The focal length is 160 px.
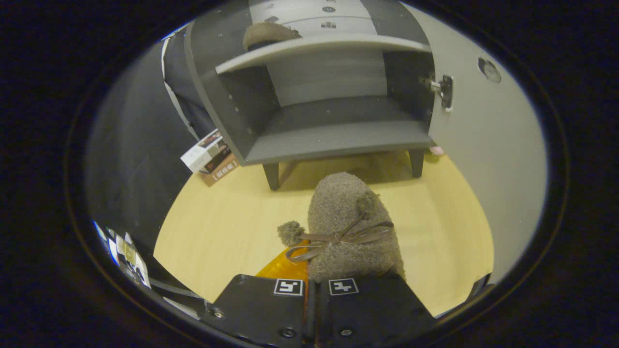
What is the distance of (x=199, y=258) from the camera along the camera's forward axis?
26.1 centimetres

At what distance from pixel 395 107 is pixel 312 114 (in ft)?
0.674

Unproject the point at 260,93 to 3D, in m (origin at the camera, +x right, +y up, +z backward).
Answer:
(-0.143, 0.262, -0.338)

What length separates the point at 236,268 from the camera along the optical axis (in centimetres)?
23.9

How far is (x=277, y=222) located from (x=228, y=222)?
0.446ft

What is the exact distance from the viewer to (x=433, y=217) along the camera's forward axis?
0.783 feet

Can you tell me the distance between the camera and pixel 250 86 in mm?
291

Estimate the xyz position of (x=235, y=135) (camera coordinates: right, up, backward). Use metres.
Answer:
(-0.148, 0.096, -0.259)

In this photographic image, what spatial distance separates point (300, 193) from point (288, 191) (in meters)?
0.033

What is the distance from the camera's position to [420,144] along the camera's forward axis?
0.210 m

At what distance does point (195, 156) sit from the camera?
39.6 centimetres

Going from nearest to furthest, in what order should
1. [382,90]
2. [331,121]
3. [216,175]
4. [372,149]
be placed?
[372,149]
[331,121]
[382,90]
[216,175]

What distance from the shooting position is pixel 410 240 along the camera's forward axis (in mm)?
222

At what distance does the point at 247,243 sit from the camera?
28.5cm

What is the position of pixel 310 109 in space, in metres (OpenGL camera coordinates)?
(-0.012, 0.216, -0.383)

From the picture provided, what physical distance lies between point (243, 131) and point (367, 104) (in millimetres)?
303

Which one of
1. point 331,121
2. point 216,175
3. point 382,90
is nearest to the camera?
point 331,121

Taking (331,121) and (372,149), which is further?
(331,121)

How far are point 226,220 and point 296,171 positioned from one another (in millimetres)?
239

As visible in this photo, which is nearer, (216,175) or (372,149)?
(372,149)

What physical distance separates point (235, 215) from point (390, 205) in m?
0.356

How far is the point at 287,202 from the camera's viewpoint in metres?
0.353

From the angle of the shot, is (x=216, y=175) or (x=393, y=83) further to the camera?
(x=216, y=175)
